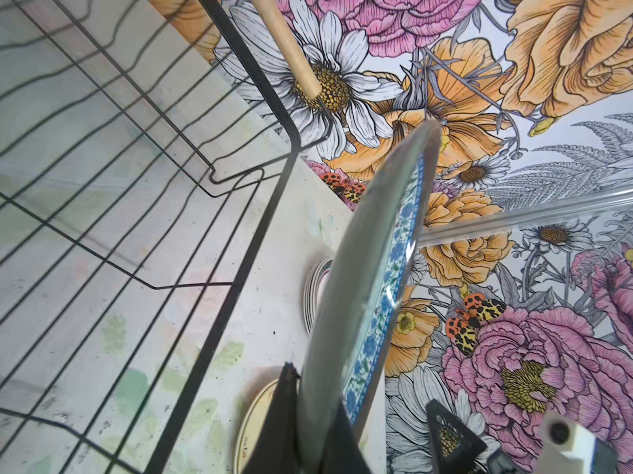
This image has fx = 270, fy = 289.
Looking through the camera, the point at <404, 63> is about 0.414 meters away.
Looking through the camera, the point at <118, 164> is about 0.285 meters away.
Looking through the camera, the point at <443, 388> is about 0.702 meters away.
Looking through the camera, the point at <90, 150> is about 0.266 meters away.
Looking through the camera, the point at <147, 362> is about 0.278 meters away.
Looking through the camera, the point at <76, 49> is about 0.270 meters away.
